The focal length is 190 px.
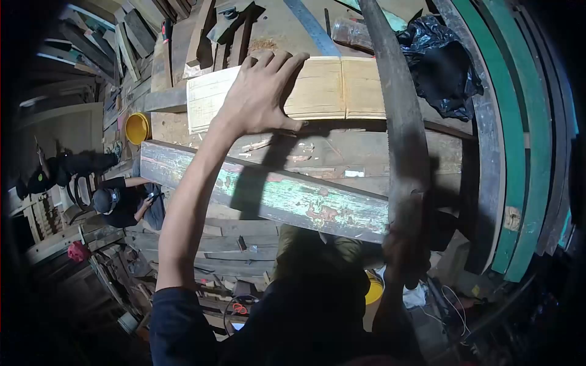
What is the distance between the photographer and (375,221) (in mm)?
399

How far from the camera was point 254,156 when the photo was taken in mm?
434

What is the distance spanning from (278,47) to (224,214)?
44.9 cm

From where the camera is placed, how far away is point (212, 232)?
57.04 inches

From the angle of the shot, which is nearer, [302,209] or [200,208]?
[200,208]

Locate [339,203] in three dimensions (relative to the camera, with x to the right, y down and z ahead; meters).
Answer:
(0.090, 0.046, 0.391)

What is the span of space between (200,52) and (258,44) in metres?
0.15

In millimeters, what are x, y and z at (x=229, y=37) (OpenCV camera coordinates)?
(-162, -343, 328)

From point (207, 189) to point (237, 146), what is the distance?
0.20 meters

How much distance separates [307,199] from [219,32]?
438 mm

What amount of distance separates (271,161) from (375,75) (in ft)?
0.96

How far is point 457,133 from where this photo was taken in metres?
0.28

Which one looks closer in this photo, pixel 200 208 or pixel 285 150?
pixel 200 208

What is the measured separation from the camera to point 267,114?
0.25 m

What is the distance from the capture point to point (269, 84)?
22.9 centimetres

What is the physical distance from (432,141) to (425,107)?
156 millimetres

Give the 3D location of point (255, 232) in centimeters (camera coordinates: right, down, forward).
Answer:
(-33.0, 39.7, 141.4)

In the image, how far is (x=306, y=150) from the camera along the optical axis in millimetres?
418

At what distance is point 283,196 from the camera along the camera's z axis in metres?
0.40

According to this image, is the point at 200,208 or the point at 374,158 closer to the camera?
the point at 200,208

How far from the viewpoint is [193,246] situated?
24.8cm
